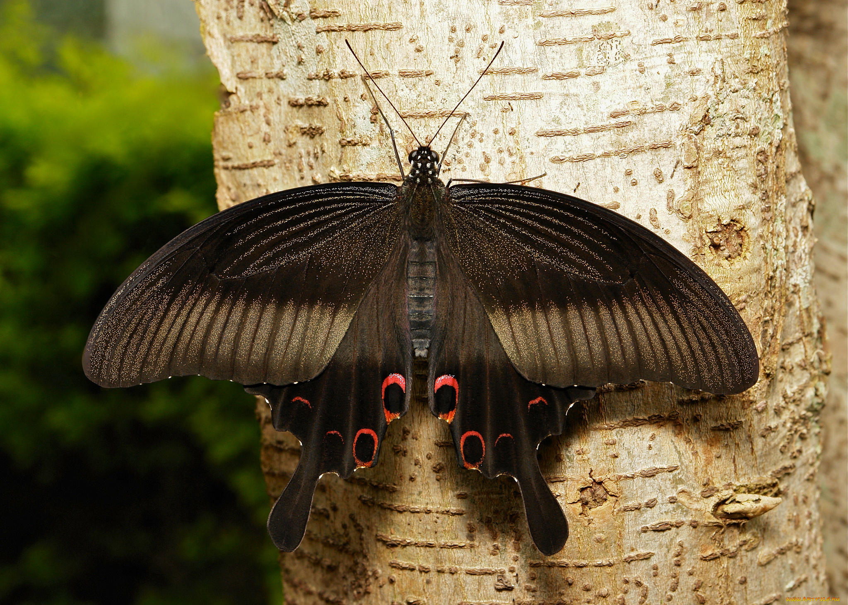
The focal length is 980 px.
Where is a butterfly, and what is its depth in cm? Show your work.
Location: (419, 324)
Endpoints: (98, 318), (745, 329)
Size in pixels = √((745 − 98)² + (329 − 318)²) = 647 px
Physical size ≈ 10.0 cm
Distance = focal length × physical size / size in pixels = 980 × 10.0 / 647 = 15.1 cm
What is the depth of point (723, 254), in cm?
15.1
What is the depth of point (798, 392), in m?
0.161
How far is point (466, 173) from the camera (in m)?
0.152
